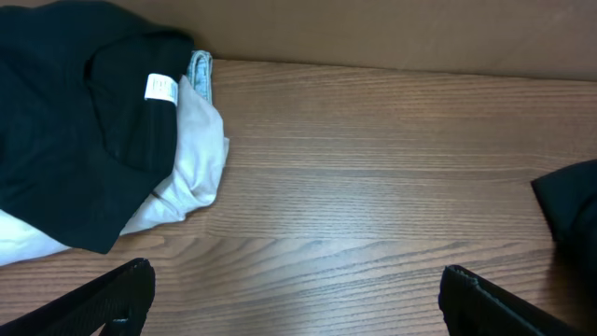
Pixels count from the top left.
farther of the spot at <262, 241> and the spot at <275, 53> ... the spot at <275, 53>
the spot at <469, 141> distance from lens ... 17.0 inches
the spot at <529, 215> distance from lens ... 15.9 inches
